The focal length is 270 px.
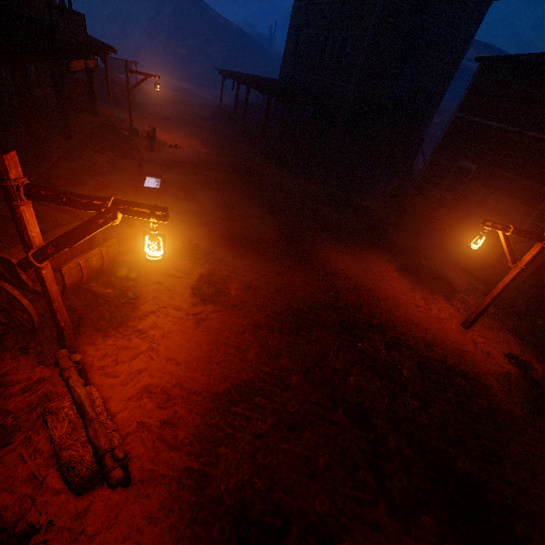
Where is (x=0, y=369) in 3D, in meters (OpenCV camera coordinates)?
(-4.24, 1.51, 4.25)

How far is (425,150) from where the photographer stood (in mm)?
32406

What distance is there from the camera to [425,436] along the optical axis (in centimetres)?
500

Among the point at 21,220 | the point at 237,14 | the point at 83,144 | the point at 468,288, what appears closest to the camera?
the point at 21,220

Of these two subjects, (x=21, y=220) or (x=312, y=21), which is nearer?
(x=21, y=220)

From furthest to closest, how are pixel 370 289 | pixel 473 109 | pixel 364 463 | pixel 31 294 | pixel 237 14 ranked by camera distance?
pixel 237 14, pixel 473 109, pixel 370 289, pixel 31 294, pixel 364 463

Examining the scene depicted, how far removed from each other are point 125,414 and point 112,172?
10108 mm

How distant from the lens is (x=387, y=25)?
584 inches

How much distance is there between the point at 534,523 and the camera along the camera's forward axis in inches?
168

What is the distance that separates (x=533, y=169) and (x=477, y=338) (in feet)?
26.4

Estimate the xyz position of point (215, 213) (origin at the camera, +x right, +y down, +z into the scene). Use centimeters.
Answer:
(-212, -221, 1019)

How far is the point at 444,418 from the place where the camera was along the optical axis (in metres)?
5.40

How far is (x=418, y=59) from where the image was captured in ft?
54.5

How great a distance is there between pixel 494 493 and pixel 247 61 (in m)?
63.6

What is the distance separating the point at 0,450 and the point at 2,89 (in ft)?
36.8

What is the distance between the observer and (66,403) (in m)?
3.65

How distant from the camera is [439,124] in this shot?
105 ft

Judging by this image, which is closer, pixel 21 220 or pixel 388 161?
pixel 21 220

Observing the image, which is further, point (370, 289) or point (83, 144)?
point (83, 144)

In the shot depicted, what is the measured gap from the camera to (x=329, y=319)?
6.95 meters

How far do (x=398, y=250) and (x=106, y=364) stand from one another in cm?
1071

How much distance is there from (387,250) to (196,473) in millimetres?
9952

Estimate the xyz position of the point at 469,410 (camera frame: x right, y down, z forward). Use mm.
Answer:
(4109, 2884, 5680)
